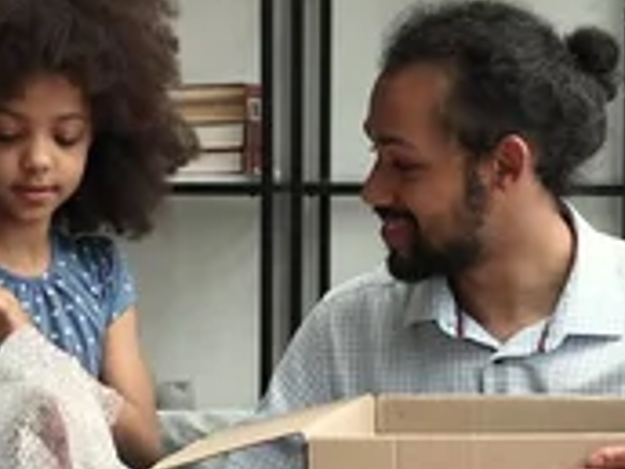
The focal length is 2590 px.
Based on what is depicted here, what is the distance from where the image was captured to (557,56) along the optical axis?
2463 millimetres

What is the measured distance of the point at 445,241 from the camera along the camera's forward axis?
2377mm

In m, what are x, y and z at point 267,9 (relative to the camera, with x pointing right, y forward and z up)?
(-0.08, 4.49, 0.39)

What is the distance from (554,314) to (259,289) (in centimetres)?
246

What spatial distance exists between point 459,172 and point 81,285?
0.41 m

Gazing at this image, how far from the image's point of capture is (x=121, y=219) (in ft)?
8.62

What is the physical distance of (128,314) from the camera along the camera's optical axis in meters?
2.62

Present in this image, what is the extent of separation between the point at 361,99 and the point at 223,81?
0.26 meters

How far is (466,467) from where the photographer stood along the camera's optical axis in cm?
194

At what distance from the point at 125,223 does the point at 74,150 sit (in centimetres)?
16

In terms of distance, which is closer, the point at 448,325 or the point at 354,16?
the point at 448,325

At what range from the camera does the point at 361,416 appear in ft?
7.26

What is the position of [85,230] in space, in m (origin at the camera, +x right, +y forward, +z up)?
(-0.23, 2.62, 0.00)

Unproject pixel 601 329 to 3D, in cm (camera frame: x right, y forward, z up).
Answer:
(26, 236, -9)

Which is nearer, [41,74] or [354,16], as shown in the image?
[41,74]

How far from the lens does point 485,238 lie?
2391 millimetres

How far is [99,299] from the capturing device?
257cm

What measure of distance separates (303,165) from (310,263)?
0.90 ft

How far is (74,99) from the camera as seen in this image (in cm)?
248

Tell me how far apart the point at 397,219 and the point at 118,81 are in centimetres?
32
